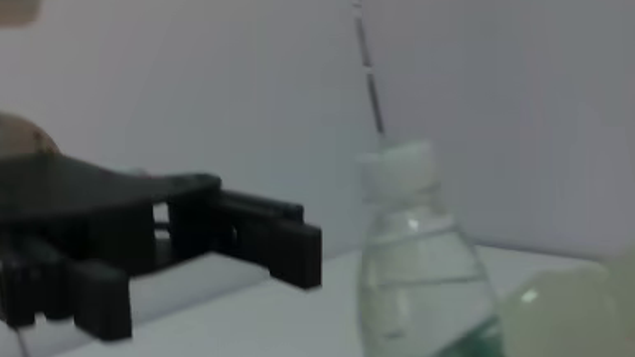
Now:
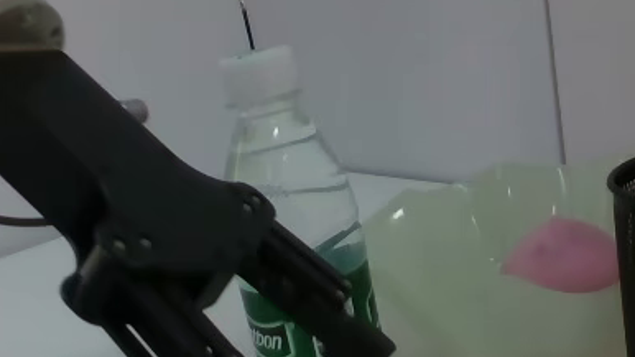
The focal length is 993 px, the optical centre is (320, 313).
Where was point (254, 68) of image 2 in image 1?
[392, 164]
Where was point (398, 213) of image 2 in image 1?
[531, 293]
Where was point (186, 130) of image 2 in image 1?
[315, 205]
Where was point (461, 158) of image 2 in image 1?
[596, 236]
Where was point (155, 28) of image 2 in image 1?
[288, 107]
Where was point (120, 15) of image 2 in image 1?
[255, 95]
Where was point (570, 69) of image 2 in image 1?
out of view
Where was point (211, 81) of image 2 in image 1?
[341, 157]
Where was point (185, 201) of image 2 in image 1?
moved
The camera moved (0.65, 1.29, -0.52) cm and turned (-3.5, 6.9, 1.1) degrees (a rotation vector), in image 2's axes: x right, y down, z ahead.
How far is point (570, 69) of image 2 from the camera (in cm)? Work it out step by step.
In image 1: out of view, so can't triangulate
Estimated depth ≈ 70.4 cm
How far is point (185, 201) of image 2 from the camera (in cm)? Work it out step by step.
In image 1: it moved, so can't triangulate
Estimated depth ≈ 33.3 cm
